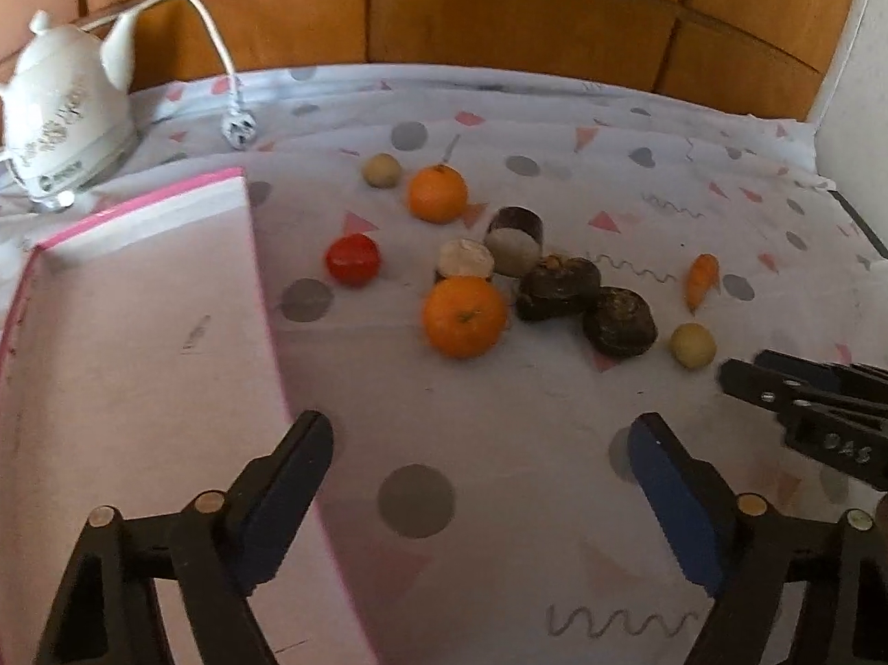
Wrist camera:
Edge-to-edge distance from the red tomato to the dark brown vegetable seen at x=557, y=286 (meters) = 0.075
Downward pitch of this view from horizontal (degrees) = 52
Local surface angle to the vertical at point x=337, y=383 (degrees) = 90
